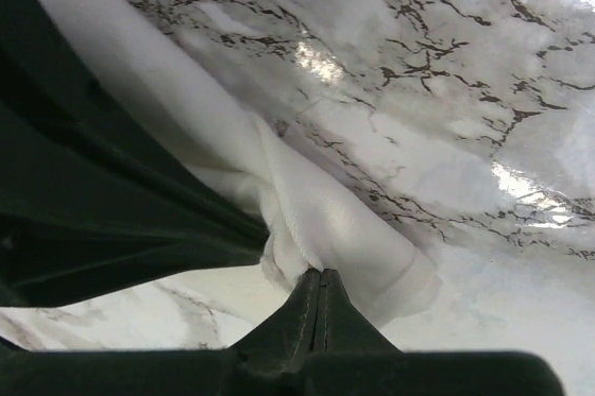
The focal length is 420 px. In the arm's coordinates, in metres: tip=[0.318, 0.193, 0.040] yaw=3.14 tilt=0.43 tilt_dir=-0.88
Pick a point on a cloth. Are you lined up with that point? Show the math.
Cloth: pixel (321, 227)
Going straight down, the gripper lands at: (341, 241)
Offset right in the picture ≈ -0.001 m
Offset up in the picture ≈ 0.019 m
Picture right, in the arm's axes = (cos(yaw), sin(yaw)) = (cos(3.14), sin(3.14)) = (-1.000, 0.002)
Picture up, in the arm's axes = (-sin(yaw), cos(yaw)) = (-0.002, -1.000)
Move = offset right * picture right + offset up * picture up = -0.001 * (-1.000, 0.002) + 0.019 * (-0.002, -1.000) = (0.001, -0.019) m
New position = tip + move = (0.318, 0.193) + (0.001, -0.019) = (0.319, 0.174) m
Distance to move = sqrt(0.001^2 + (-0.019)^2) = 0.019 m
Lined up (within 0.02 m)? 0.019 < 0.02, so yes
